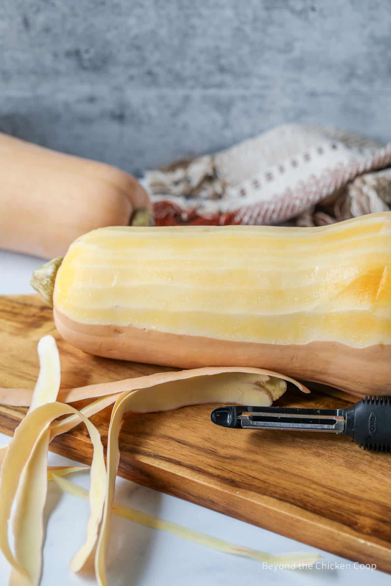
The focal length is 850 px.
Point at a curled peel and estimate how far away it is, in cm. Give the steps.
Position in the image: (186, 531)
Endpoints: (52, 477), (313, 562)
Size in the image = √((313 - 52)² + (562 - 477)²) = 274 px
Physical size ≈ 12.2 cm
Distance = focal length × physical size / size in the image = 850 × 12.2 / 274 = 37.8 cm
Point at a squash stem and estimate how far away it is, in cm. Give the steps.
Position in the image: (46, 279)
Endpoints: (42, 296), (53, 258)
Size in the image = √((53 - 42)² + (296 - 258)²) = 40 px
Physical size ≈ 2.2 cm
Distance = focal length × physical size / size in the image = 850 × 2.2 / 40 = 46.8 cm
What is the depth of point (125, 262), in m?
0.435
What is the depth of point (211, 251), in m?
0.429
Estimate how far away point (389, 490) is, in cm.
38.1
